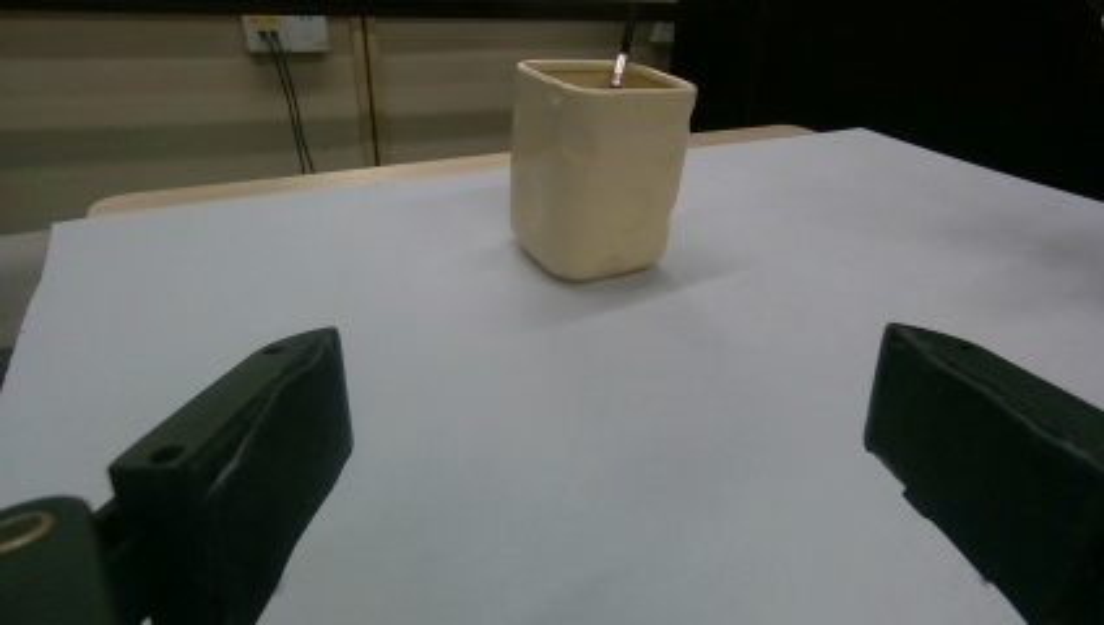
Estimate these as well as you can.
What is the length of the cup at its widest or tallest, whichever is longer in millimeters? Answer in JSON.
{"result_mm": 136}
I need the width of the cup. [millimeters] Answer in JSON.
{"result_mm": 97}
